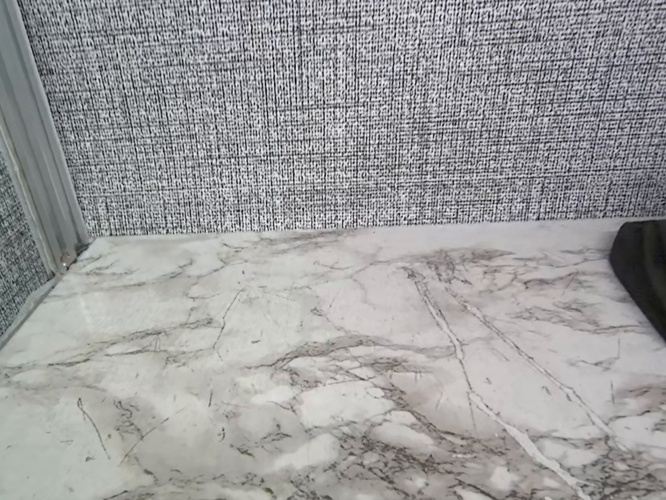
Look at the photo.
Prompt: Depth-wise, the spot at column 98, row 311 or the spot at column 394, row 391: which comes first?
Response: spot at column 394, row 391

Prompt: Which of the spot at column 540, row 220 and the spot at column 531, row 494 is the camera farther from?
Response: spot at column 540, row 220

Prompt: how far between the spot at column 98, row 311 and the spot at column 540, row 220
(in centimeters) Number only.
Response: 43.7

Prompt: Tell me which of the spot at column 171, row 485 and the spot at column 188, row 383 is more distant from the lens.
Response: spot at column 188, row 383

Prompt: How much distance separates the camera from the spot at column 28, row 499 (centimeters)? Number only.
Response: 21.0

Prompt: How far apart are the spot at column 394, row 391 and the spot at column 28, row 499 in real space, point to point (centimeters)? Number only.
Response: 21.6

